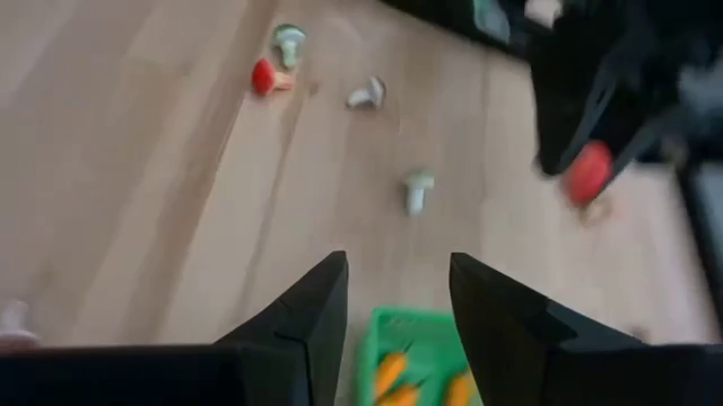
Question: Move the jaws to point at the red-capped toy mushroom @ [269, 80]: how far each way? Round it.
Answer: Jog 9 cm to the left and 5 cm up.

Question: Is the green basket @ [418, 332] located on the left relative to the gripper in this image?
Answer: no

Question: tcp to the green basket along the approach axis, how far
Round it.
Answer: Still 11 cm.

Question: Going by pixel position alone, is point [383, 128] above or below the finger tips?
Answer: Point [383, 128] appears above the finger tips in the photo.

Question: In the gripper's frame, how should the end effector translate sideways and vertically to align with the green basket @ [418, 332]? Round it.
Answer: In the gripper frame, pointing the fingers straight at the green basket @ [418, 332] calls for a shift of 3 cm to the right and 12 cm down.

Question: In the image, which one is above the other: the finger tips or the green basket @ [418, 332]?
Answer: In the image, the finger tips are above the green basket @ [418, 332].

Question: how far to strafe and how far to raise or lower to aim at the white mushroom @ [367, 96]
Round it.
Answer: Move 1 cm to the left and 3 cm up to align with the white mushroom @ [367, 96].

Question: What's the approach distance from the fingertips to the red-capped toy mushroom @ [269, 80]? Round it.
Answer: 22 cm along the approach axis.

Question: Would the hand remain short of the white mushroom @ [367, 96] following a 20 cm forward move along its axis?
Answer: yes

